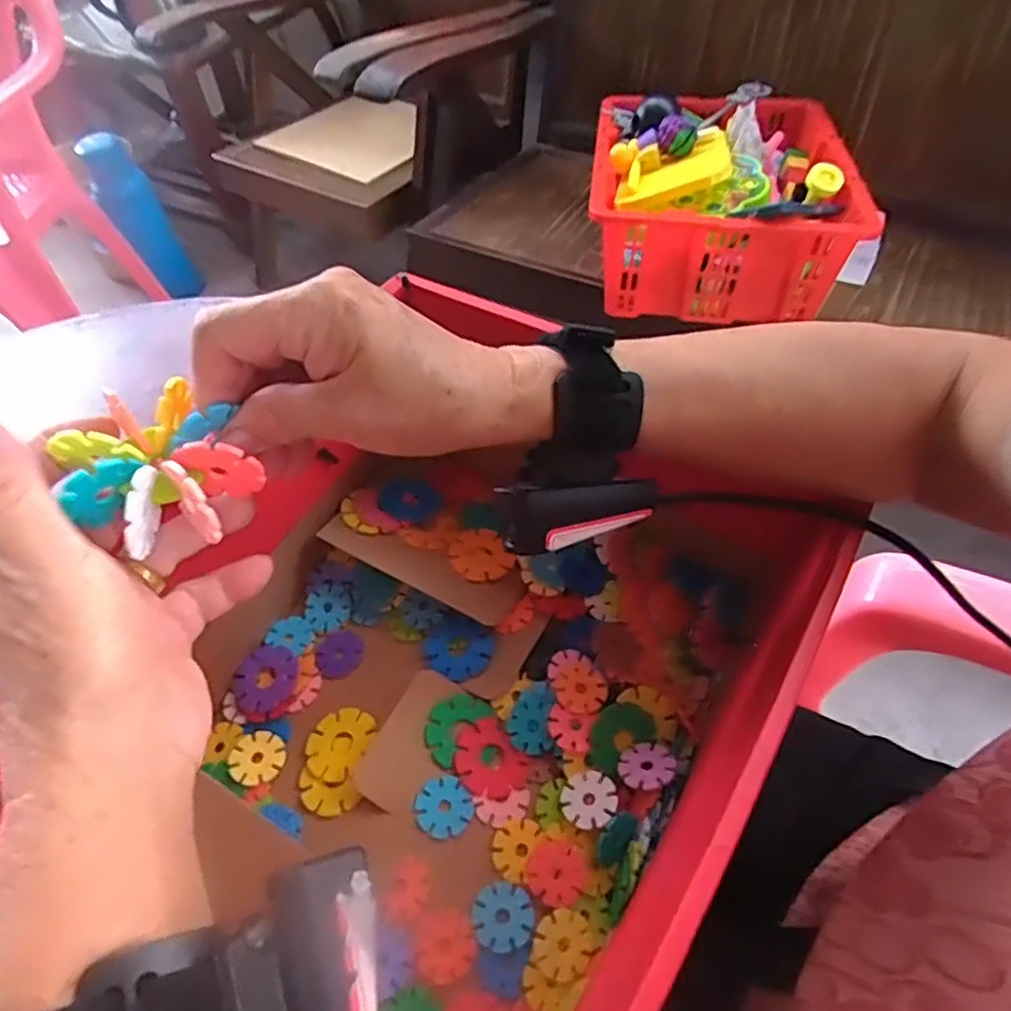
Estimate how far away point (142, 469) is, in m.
0.226
